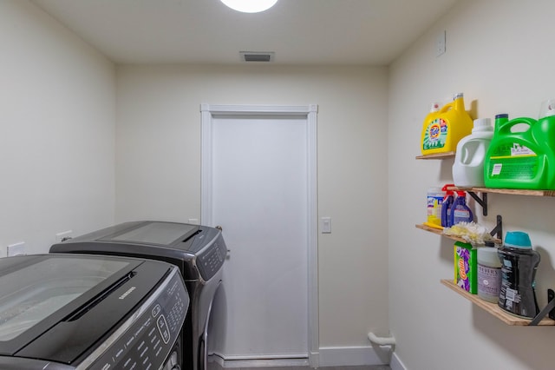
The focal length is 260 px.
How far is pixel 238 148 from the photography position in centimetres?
206

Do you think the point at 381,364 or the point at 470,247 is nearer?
the point at 470,247

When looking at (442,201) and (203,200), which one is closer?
(442,201)

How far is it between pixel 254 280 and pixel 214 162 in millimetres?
980

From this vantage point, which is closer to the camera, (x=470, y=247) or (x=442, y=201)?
(x=470, y=247)

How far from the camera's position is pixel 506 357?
1.04 meters

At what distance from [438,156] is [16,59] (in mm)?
2063

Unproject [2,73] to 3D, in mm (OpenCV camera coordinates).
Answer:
(-1227, -497, 1154)

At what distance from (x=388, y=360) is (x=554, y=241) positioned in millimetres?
1615

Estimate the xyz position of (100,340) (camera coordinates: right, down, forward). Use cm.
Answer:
(-34, 30, 50)

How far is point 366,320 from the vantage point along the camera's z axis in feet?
6.63

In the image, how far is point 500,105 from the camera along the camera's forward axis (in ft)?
3.45

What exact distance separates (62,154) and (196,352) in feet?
4.29

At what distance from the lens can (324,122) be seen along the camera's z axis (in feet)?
6.58

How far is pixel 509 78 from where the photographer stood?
3.33ft

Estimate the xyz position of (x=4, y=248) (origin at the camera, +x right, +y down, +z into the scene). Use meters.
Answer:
(-1.24, 0.29, 1.17)

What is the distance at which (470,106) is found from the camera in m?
1.21

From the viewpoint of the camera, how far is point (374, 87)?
201 centimetres

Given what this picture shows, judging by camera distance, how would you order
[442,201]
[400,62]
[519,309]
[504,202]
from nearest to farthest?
[519,309] → [504,202] → [442,201] → [400,62]

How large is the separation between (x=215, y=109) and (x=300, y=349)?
1981 millimetres

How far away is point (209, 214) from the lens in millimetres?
1984

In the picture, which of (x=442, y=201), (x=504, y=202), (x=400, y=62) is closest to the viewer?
(x=504, y=202)

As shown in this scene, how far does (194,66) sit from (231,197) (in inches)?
40.8
